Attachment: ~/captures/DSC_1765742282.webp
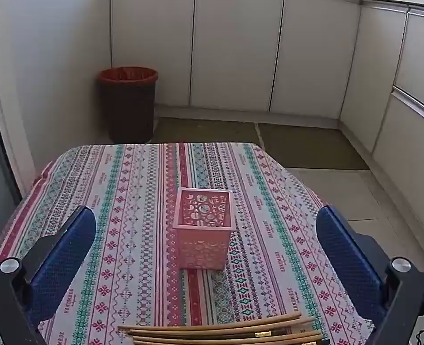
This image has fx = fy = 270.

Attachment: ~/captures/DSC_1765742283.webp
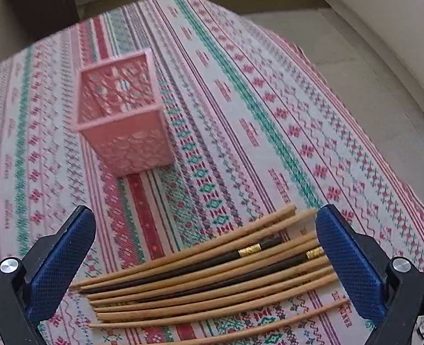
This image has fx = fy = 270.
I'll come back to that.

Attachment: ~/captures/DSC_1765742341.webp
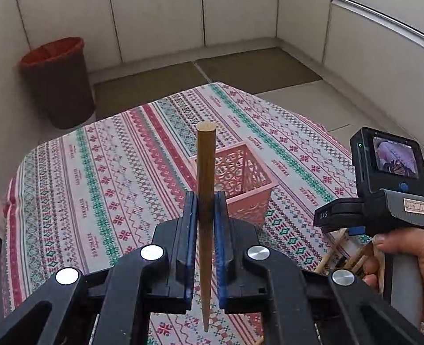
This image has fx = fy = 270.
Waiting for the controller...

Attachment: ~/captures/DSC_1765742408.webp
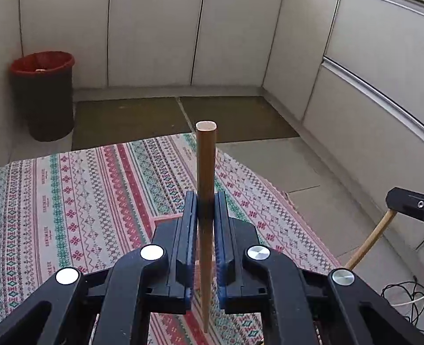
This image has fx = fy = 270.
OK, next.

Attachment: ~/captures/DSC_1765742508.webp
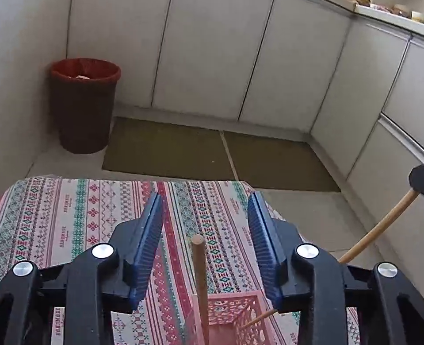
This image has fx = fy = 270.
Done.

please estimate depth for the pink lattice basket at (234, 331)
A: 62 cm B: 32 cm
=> B
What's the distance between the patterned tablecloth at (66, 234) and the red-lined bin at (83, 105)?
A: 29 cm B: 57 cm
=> B
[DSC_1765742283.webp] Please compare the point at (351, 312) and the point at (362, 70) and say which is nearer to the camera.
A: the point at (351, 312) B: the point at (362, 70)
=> A
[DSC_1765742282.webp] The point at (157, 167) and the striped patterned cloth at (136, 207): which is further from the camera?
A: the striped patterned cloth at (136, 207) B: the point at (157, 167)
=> B
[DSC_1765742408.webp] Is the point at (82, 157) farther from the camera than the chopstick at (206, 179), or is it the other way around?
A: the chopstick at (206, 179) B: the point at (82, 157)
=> B
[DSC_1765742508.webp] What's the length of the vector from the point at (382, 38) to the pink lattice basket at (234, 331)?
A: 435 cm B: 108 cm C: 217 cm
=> B
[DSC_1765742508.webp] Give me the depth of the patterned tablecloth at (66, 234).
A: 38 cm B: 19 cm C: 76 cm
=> A
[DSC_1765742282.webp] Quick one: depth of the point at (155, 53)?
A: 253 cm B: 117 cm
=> B
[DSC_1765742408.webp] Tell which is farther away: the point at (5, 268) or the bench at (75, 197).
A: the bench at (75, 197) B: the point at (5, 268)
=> A
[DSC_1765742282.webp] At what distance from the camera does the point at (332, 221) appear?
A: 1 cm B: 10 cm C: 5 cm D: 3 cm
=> B
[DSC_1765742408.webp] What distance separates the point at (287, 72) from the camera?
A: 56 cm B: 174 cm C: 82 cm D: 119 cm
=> D
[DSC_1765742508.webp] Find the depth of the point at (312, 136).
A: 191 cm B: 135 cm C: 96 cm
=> B
